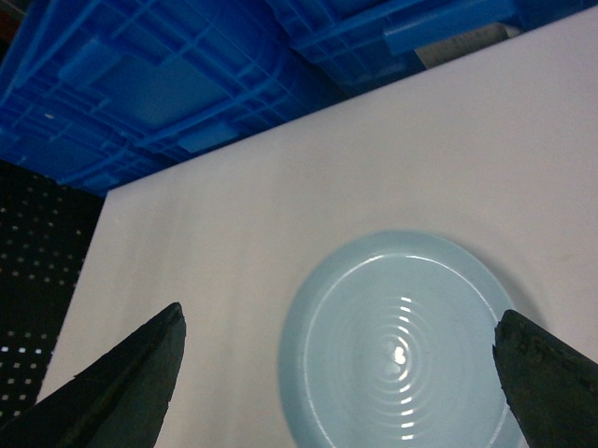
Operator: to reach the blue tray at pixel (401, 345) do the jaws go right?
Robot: yep
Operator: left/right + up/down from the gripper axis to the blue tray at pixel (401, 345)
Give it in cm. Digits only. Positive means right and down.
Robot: 5.7, 13.0
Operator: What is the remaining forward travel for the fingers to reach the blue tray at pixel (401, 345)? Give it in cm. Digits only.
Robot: 11.1
